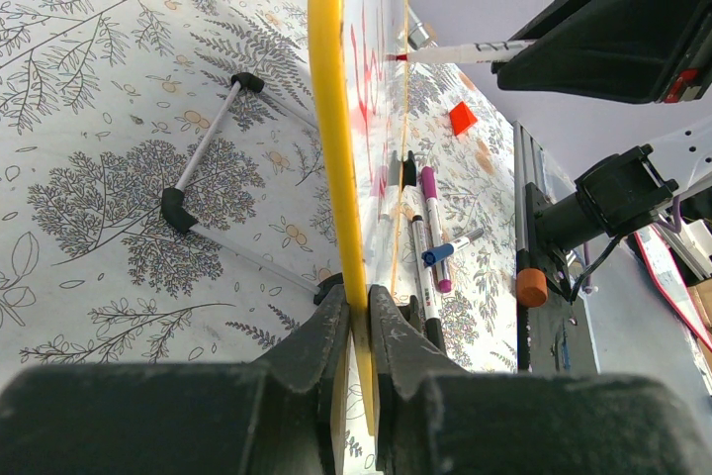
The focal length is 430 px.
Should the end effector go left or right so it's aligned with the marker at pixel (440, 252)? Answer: Right, judging by the image.
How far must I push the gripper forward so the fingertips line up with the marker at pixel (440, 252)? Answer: Roughly 13.2cm.
